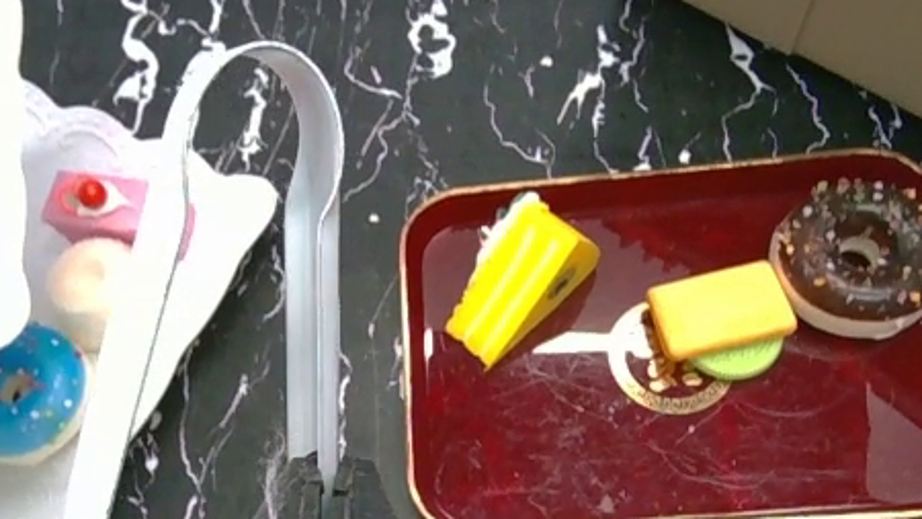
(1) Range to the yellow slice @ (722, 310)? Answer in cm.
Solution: Maybe 38 cm.
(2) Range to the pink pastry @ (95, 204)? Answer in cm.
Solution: Maybe 42 cm.
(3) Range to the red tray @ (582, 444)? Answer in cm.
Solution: Maybe 39 cm.
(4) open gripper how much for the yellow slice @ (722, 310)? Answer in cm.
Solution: About 3 cm.
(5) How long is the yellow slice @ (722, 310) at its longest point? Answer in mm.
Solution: About 56 mm, I think.
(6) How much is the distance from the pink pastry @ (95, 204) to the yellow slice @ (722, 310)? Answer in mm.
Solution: 292 mm
